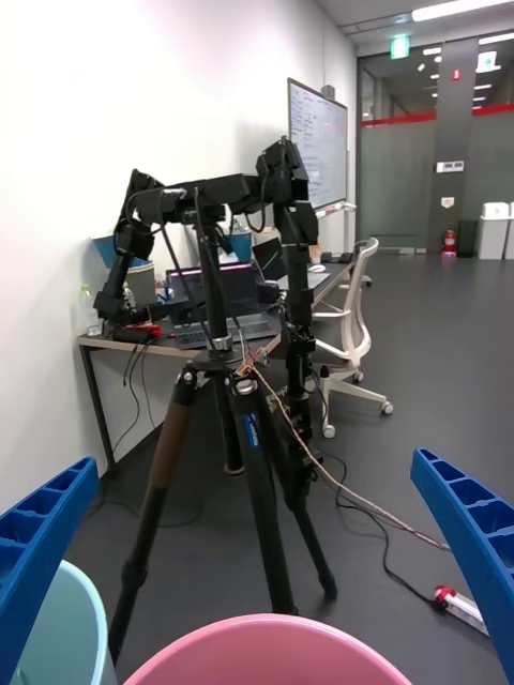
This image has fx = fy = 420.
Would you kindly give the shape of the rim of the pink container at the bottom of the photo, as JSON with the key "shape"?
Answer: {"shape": "round"}
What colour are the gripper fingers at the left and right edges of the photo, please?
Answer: The gripper fingers are blue.
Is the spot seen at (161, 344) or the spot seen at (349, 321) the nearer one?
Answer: the spot seen at (161, 344)
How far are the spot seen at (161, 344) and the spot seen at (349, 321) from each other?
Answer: approximately 3.0 ft
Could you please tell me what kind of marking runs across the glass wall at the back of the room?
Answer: A red horizontal stripe
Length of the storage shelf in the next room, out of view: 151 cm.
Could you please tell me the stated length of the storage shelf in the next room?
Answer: 151 cm
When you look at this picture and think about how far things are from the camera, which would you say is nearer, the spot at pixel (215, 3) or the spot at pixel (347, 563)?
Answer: the spot at pixel (347, 563)
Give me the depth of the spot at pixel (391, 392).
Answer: approximately 8.2 ft
